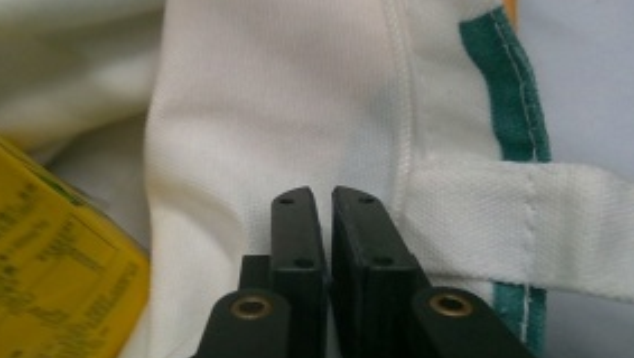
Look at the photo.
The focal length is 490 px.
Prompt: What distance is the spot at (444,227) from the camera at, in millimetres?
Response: approximately 94 mm

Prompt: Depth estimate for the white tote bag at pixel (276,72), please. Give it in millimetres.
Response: approximately 105 mm

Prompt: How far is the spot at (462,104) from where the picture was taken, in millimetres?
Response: approximately 99 mm

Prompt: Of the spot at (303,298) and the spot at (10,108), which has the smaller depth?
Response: the spot at (303,298)

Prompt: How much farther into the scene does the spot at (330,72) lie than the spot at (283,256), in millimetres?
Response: approximately 28 mm

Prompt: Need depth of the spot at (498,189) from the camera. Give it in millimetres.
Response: approximately 93 mm

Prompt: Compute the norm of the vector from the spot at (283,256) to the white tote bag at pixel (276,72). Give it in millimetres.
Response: approximately 46 mm

